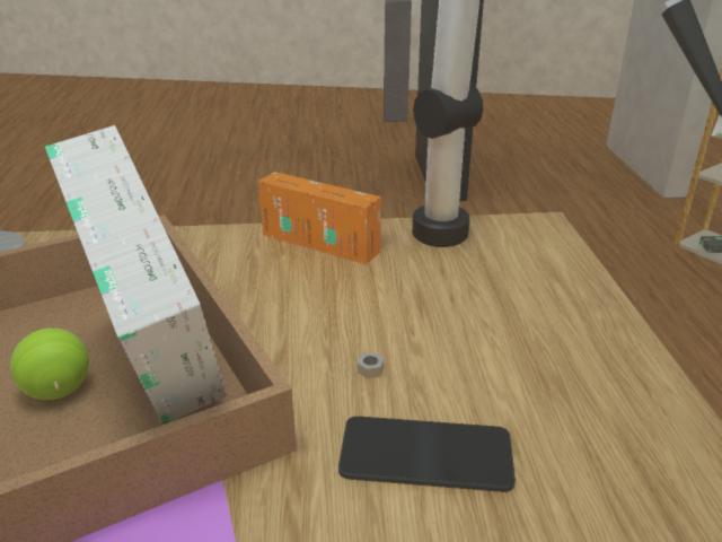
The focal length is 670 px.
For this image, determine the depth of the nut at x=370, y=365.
0.731 m
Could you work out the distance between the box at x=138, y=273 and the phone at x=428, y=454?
0.299 m
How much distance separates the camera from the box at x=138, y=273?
0.518 m
